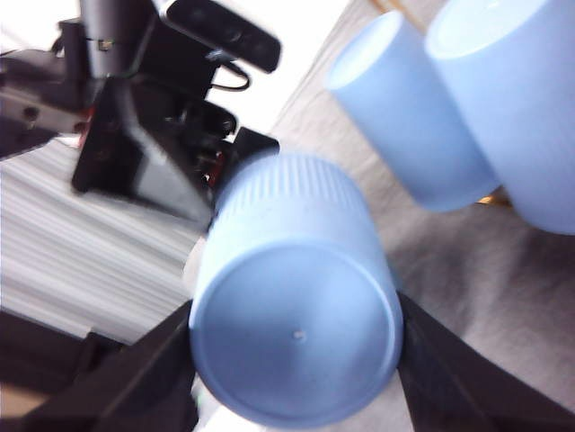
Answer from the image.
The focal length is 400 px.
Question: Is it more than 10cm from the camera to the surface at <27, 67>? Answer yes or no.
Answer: Yes.

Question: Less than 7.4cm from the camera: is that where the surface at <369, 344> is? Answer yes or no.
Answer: No.

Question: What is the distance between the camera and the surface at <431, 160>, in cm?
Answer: 24.2cm.

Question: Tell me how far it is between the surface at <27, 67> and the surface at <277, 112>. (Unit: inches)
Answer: 26.1in.

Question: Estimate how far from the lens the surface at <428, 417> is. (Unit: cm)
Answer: 9.1cm.

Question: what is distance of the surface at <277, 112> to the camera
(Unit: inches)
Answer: 34.1in.

